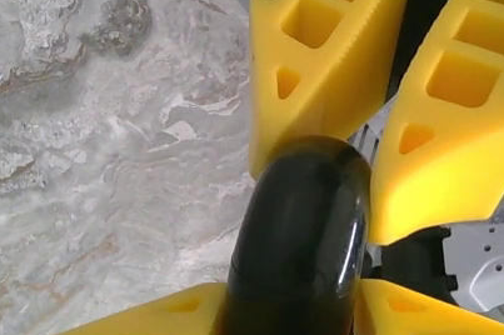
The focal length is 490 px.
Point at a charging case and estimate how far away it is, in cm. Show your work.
Pixel: (298, 236)
Edge pixels: (231, 262), (353, 283)
Size in the image = √((353 − 231)² + (283 − 262)²) = 124 px
Real size ≈ 1.9 cm
Distance = focal length × real size ÷ size in the image = 490 × 1.9 ÷ 124 = 7.5 cm
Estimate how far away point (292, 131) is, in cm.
8.4
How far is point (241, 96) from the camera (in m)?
0.552
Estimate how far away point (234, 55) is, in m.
0.573
